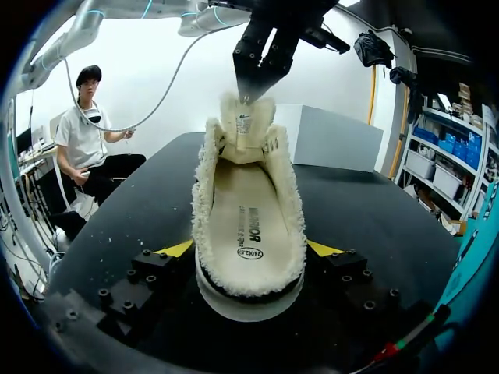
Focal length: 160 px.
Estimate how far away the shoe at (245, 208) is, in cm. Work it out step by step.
Actual size ≈ 7.1 cm
Opposite edges: (193, 208), (301, 208)
Apparent size = 301 - 193 = 108 px
Distance = focal length × actual size / apparent size = 160 × 7.1 / 108 = 10.5 cm
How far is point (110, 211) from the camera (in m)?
0.157
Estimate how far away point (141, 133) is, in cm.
127.6
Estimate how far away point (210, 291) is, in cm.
7.5
